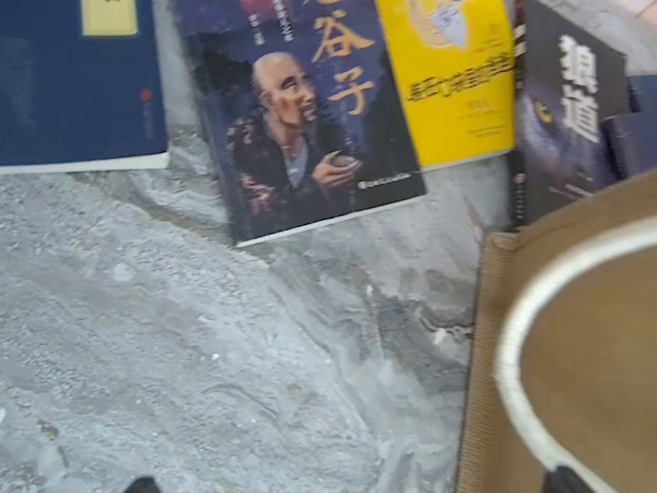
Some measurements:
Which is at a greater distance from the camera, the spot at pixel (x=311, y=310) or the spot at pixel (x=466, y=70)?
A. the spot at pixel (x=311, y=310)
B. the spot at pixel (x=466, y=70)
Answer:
B
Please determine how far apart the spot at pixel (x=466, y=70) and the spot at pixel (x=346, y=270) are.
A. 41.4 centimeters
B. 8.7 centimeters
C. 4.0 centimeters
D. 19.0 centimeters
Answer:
D
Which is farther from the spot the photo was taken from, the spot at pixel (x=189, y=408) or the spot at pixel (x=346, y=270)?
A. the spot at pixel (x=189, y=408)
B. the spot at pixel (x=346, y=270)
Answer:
B
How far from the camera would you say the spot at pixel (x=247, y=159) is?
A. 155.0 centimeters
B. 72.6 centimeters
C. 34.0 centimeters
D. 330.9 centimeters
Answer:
C
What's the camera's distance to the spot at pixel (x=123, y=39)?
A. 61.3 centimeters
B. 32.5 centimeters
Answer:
B
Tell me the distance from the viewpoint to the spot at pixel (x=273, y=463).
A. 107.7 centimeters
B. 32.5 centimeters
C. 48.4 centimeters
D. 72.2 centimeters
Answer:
B
